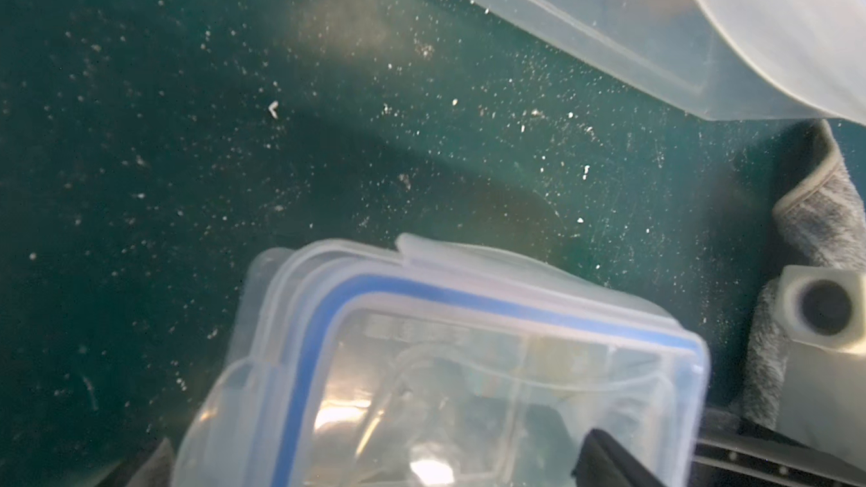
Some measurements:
Query: What's the remaining forward stroke to the grey cloth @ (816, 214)?
Result: 16.3 centimeters.
Query: quick check: the grey cloth left or right of the tool tip
Result: Right.
